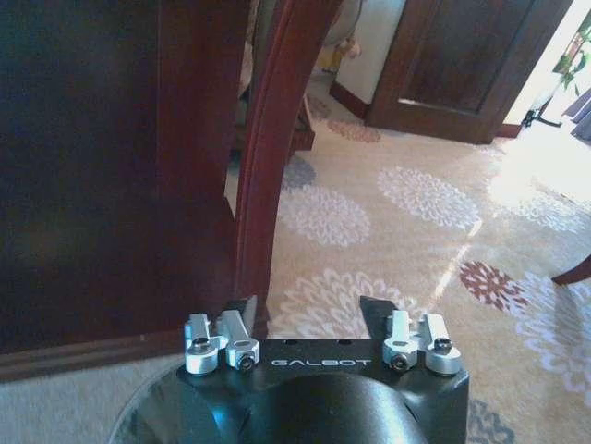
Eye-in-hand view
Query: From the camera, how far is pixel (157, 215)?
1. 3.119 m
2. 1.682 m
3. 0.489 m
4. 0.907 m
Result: 4. 0.907 m
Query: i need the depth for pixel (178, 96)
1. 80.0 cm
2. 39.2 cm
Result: 1. 80.0 cm
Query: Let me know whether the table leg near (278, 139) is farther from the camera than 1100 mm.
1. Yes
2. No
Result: 2. No
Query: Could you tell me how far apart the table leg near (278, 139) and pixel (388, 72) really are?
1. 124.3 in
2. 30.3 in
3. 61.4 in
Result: 3. 61.4 in
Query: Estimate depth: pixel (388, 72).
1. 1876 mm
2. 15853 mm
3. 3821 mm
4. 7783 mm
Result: 1. 1876 mm
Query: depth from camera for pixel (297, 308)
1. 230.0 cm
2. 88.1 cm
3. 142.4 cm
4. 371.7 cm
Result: 2. 88.1 cm
